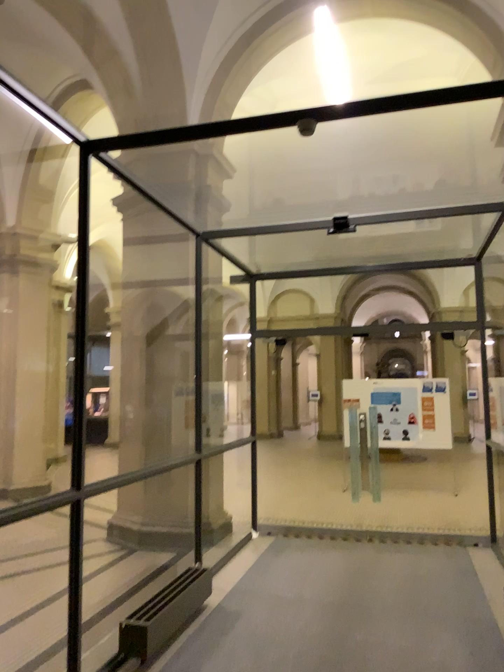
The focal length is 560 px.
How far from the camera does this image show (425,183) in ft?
12.9

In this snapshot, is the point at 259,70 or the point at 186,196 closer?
the point at 259,70

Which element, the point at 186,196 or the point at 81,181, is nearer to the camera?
the point at 81,181

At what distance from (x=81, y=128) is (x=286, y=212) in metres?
1.80

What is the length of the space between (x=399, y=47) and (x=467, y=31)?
288mm

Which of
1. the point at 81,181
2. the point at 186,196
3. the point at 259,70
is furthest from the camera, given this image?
the point at 186,196

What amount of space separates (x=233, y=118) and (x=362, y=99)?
701mm

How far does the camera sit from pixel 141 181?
3867 mm

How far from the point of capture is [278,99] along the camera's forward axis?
9.78ft

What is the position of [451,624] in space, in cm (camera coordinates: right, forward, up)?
(147, 408, -216)

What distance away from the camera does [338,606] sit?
4.41 meters

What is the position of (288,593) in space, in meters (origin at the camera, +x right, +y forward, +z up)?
(0.31, 4.64, -2.20)

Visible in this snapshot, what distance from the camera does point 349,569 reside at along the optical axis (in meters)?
4.97

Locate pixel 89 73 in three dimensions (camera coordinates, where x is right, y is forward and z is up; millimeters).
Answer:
(-757, 2613, 1194)

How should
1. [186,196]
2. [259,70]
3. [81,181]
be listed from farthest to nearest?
[186,196] > [81,181] > [259,70]

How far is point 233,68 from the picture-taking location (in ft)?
9.11

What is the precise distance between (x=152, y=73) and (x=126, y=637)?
3.22 meters

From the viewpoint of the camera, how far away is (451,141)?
348 centimetres

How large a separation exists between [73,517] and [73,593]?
405mm

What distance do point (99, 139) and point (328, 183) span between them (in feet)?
5.17

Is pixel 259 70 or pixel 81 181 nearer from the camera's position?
pixel 259 70

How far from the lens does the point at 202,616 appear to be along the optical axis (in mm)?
4297

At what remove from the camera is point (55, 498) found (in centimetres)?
296
